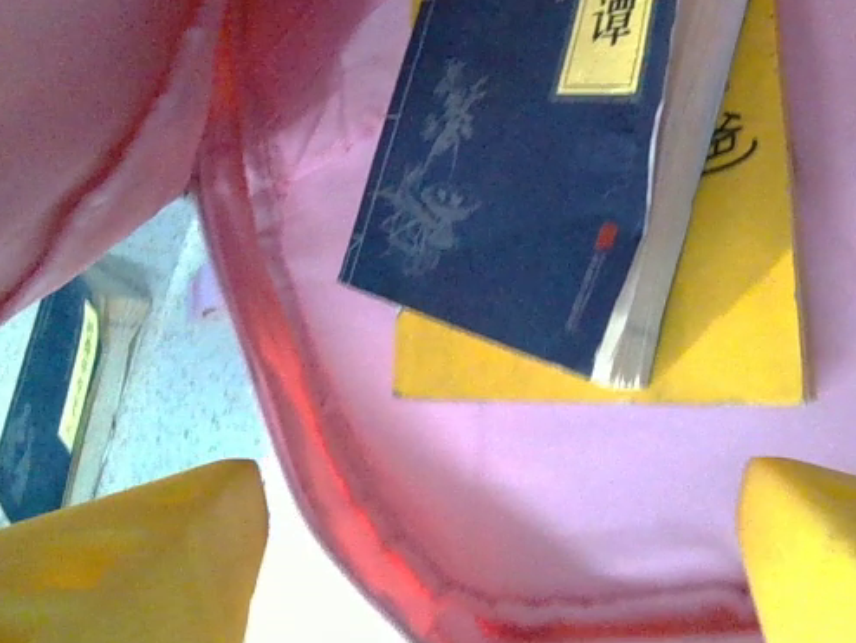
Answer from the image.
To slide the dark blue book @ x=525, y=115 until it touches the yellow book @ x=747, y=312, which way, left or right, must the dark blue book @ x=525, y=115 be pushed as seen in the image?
right
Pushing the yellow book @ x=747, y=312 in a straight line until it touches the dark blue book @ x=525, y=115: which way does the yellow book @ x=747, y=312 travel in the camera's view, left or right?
left
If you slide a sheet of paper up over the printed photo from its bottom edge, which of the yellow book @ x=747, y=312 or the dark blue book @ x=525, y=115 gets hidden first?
the yellow book
